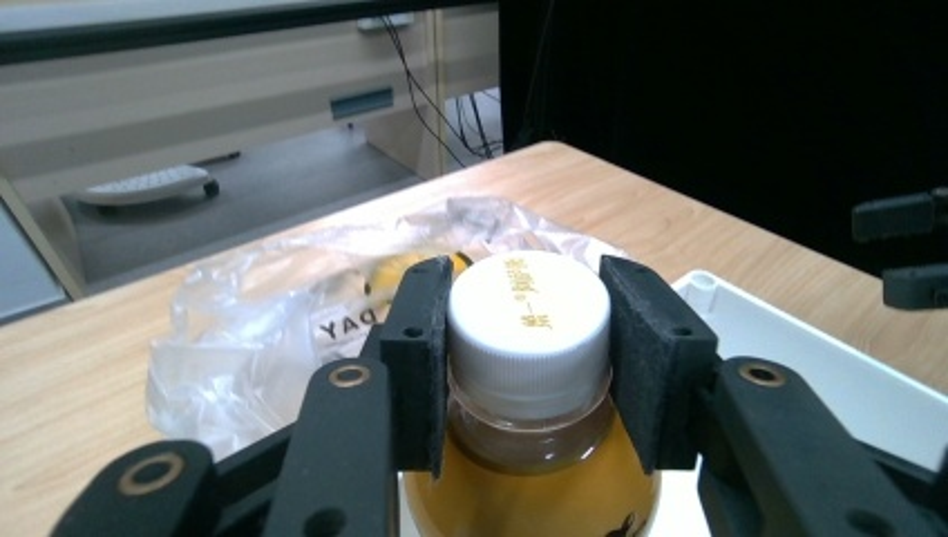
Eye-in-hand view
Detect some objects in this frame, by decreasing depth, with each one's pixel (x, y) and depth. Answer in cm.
- clear plastic bag: [251, 327], 29.5 cm
- white plastic tray: [877, 403], 26.6 cm

